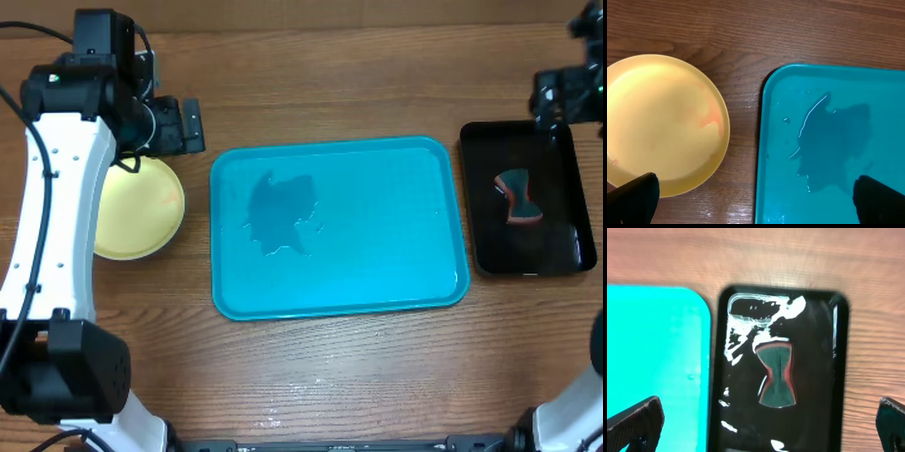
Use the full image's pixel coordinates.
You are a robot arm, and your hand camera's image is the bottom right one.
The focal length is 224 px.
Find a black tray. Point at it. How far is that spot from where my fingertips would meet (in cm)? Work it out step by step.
Where the fingertips would meet: at (768, 409), depth: about 9.5 cm
Black tray: at (818, 375), depth: about 33.7 cm
Ahead = object depth - fingertip depth = 33.7 - 9.5 = 24.2 cm
Right of the fingertips: about 7.6 cm
Down from the fingertips: about 3.9 cm
Straight-line distance = sqrt(ahead^2 + right^2 + down^2) = sqrt(24.2^2 + 7.6^2 + 3.9^2) = 25.7 cm
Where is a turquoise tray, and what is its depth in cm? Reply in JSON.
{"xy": [619, 355], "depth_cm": 35.0}
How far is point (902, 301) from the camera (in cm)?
33.8
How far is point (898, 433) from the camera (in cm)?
7.9
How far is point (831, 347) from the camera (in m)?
0.337
